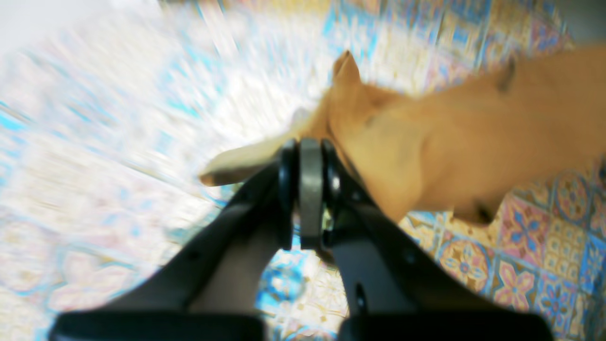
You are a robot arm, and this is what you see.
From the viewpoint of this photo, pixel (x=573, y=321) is 35.5 cm away.
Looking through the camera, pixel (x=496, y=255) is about 35.4 cm away.
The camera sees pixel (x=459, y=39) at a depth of 39.1 cm.
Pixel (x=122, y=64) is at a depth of 32.5 cm.
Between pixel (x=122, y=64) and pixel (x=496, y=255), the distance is 55.9 cm.
